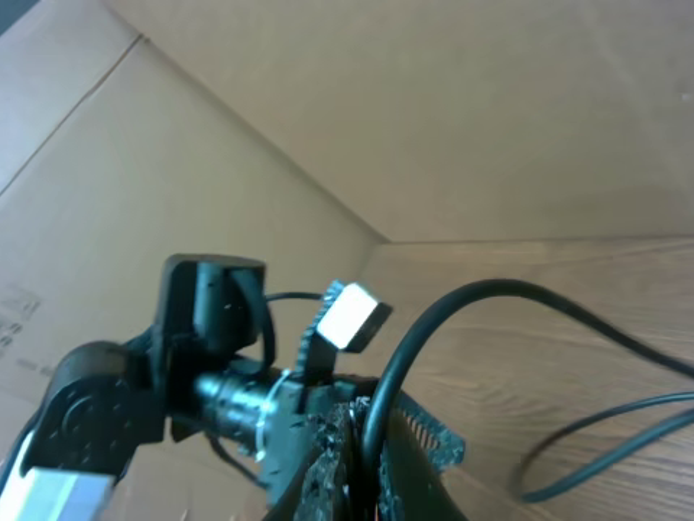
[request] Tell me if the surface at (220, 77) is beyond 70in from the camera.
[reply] no
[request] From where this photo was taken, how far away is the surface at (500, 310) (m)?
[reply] 0.740m
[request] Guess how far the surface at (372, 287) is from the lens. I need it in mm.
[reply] 1075mm
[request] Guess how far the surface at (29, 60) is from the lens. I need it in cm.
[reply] 81.6cm
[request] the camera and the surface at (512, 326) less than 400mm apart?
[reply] no
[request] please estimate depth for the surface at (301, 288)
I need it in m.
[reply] 1.072m
